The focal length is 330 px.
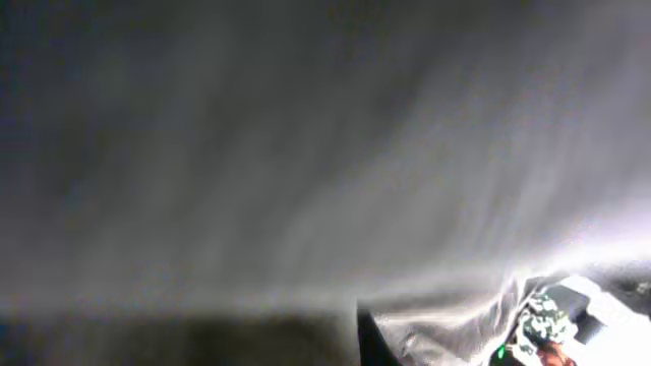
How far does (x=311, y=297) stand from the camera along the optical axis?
92mm
